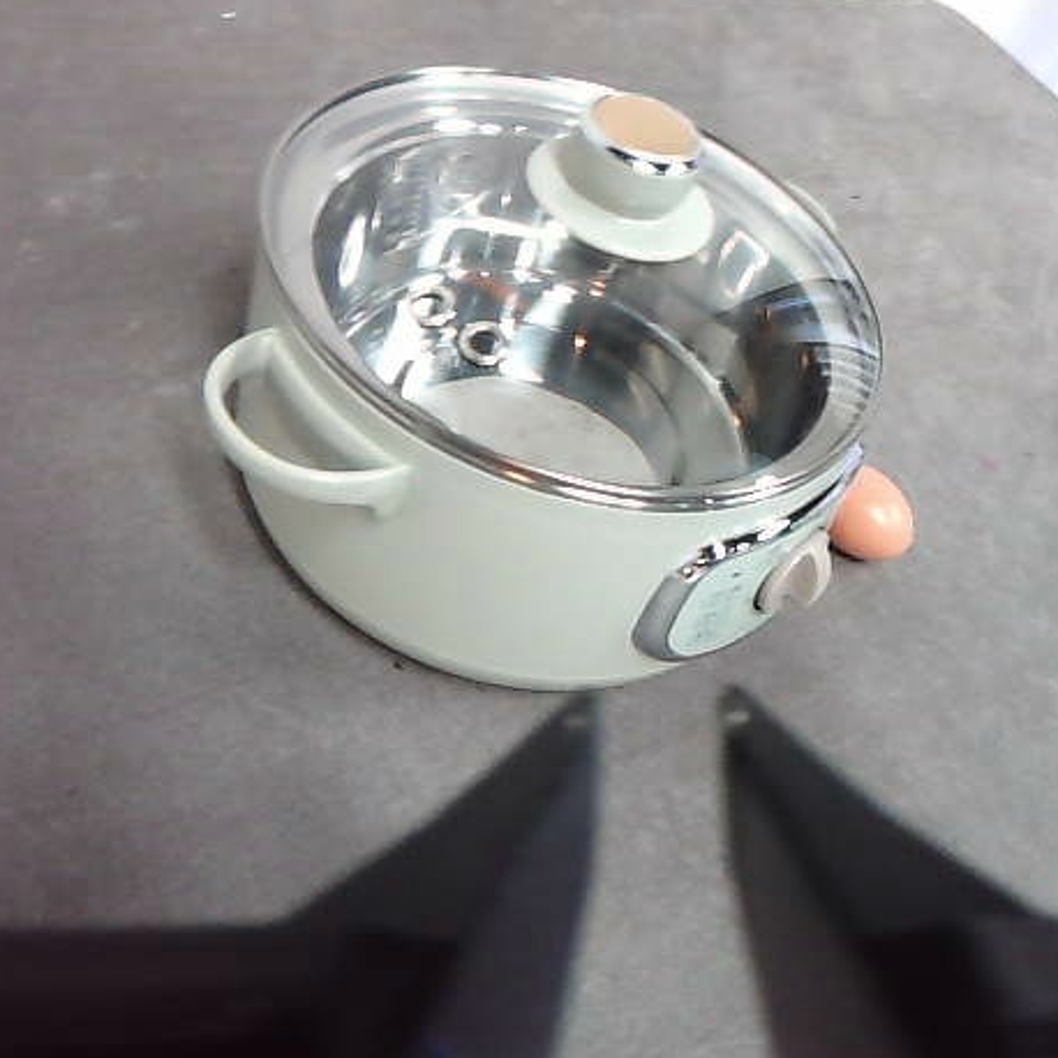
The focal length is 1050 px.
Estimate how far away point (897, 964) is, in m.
0.086
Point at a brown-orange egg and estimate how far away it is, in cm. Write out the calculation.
Pixel: (876, 518)
Opposite edges: (859, 558), (895, 485)
Apparent span = √((895 − 859)² + (558 − 485)²) = 81 px
Real span ≈ 4.1 cm
Depth = focal length × real span ÷ apparent span = 1050 × 4.1 ÷ 81 = 53.1 cm
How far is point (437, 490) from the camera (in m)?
0.326
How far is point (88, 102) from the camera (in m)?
0.580
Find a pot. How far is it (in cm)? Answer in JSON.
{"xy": [553, 368], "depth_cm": 52.5}
